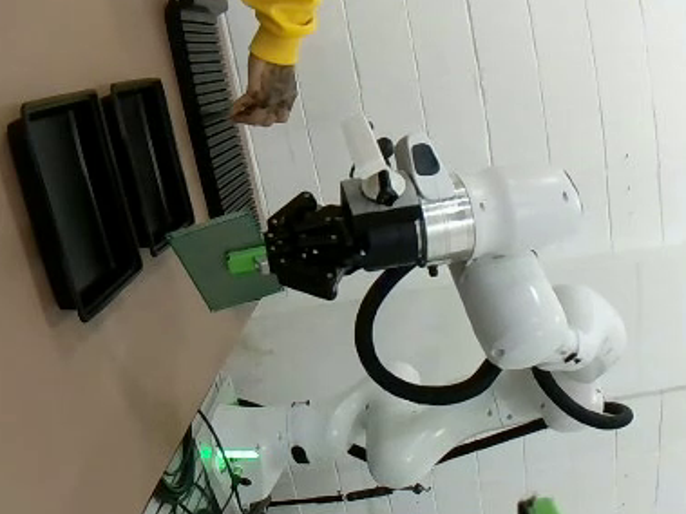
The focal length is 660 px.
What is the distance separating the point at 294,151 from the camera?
2143 millimetres

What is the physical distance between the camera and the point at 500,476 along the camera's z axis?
239.1cm

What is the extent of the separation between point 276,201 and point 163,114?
143.6cm

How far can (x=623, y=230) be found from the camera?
6.802 ft

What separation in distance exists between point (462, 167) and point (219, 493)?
1355mm

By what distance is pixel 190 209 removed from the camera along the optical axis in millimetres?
803

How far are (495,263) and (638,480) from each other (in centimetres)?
217.2

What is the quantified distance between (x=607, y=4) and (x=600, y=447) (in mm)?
1618

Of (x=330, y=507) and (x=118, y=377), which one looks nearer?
(x=118, y=377)

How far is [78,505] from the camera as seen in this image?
49.6 cm

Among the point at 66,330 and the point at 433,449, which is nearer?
the point at 66,330

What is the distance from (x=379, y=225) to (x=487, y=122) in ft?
5.152

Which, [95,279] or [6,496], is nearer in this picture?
[6,496]

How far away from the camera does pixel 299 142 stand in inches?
83.86

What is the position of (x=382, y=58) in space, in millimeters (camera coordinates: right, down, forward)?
(123, -634, 2021)

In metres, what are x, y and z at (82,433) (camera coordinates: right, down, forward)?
(-0.229, 0.150, 0.526)

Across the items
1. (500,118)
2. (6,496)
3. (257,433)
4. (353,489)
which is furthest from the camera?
(353,489)

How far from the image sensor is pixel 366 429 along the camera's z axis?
1.119 m

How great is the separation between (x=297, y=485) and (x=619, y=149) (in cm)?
169.3

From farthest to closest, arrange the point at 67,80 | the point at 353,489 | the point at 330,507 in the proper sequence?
the point at 330,507 > the point at 353,489 > the point at 67,80

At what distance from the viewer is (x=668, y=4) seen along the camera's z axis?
1.846 metres

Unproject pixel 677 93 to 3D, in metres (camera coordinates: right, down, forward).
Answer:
(1.095, -0.564, 1.924)

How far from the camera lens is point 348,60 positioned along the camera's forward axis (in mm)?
2035
